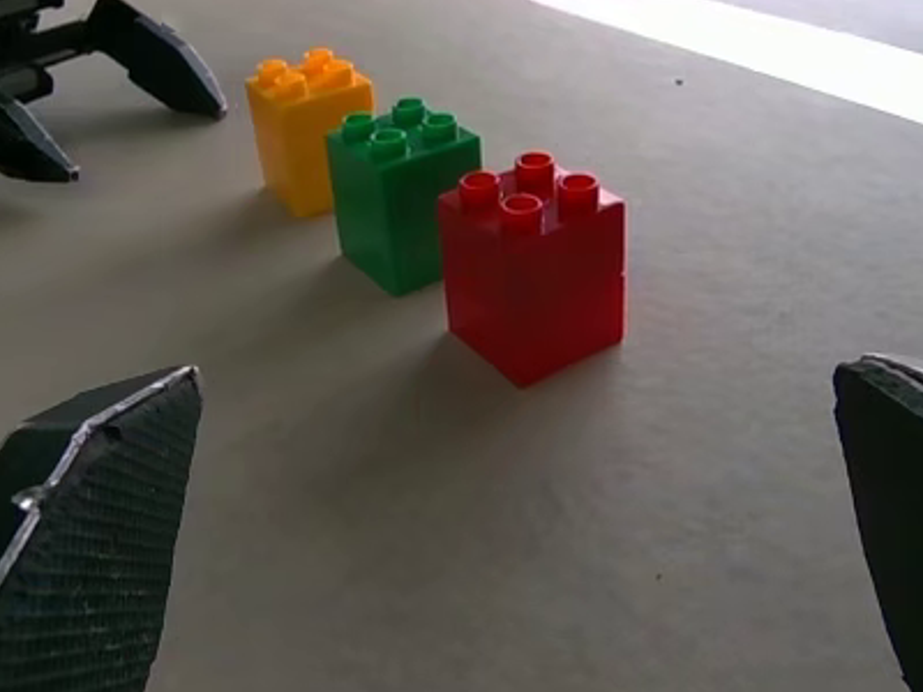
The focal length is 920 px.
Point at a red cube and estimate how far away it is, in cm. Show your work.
Pixel: (531, 234)
Opposite edges: (444, 269), (624, 269)
Size in the image = 624 - 444 = 180 px
Physical size ≈ 4.0 cm
Distance from the camera = focal length × physical size / size in the image = 920 × 4.0 / 180 = 20.4 cm
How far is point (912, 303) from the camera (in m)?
0.213
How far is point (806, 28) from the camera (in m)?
0.381
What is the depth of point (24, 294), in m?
0.257
